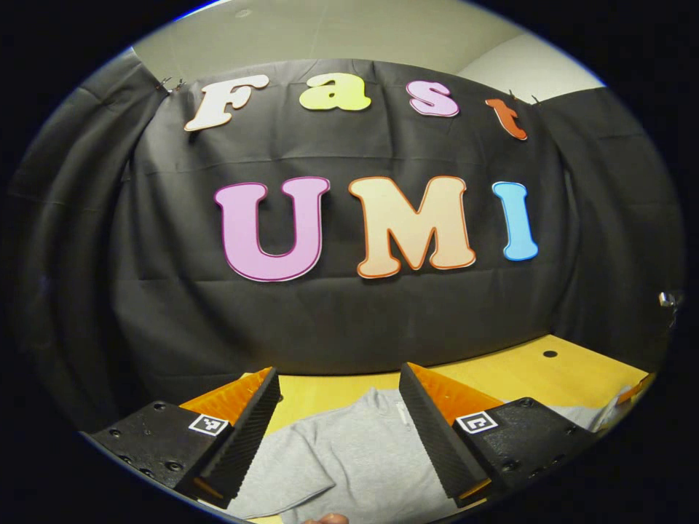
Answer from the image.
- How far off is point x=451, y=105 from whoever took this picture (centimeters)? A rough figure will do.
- 61 cm
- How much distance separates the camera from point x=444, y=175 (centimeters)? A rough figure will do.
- 60 cm
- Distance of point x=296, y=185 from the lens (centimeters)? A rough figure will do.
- 57 cm
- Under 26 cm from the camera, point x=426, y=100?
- no
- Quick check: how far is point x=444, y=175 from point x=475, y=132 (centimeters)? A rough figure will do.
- 28 cm
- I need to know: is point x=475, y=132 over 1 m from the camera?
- no
